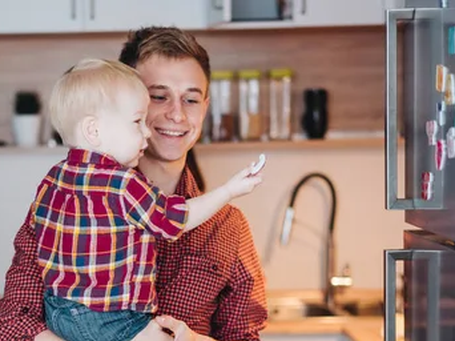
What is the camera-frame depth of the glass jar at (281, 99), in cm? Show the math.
Edge pixels: (280, 68), (279, 139)
True span across the line of sight: about 26.2 cm
Span in pixels = sqrt((280 - 279)^2 + (139 - 68)^2) = 71 px
Focal length: about 1190 px
Depth = focal length * true span / span in pixels = 1190 * 26.2 / 71 = 439.1 cm
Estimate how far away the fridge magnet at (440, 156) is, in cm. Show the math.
Edge pixels: (440, 139), (440, 170)
True span across the line of sight: about 4.6 cm
Span in pixels = 170 - 139 = 31 px
Depth = focal length * true span / span in pixels = 1190 * 4.6 / 31 = 176.6 cm
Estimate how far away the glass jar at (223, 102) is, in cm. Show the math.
Edge pixels: (222, 70), (222, 141)
True span across the line of sight: about 25.9 cm
Span in pixels = 141 - 70 = 71 px
Depth = focal length * true span / span in pixels = 1190 * 25.9 / 71 = 434.1 cm
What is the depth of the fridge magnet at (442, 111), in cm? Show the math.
Edge pixels: (441, 100), (441, 126)
True span across the line of sight: about 3.7 cm
Span in pixels = 126 - 100 = 26 px
Depth = focal length * true span / span in pixels = 1190 * 3.7 / 26 = 169.3 cm
